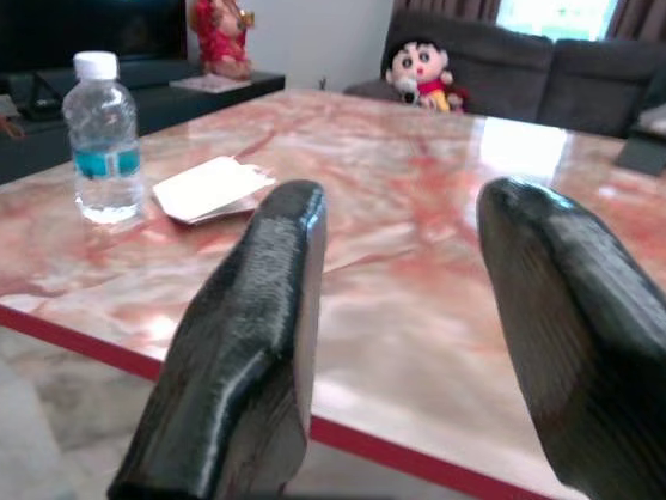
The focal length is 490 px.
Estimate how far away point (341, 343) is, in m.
0.301
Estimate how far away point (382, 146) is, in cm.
72.2
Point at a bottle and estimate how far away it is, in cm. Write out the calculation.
Location: (98, 108)
Endpoints: (94, 52), (110, 222)
Size in pixels = √((110 - 94)² + (222 - 52)²) = 171 px
Physical size ≈ 14.0 cm
Depth = focal length × physical size / size in pixels = 490 × 14.0 / 171 = 40.1 cm
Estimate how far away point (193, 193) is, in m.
0.451
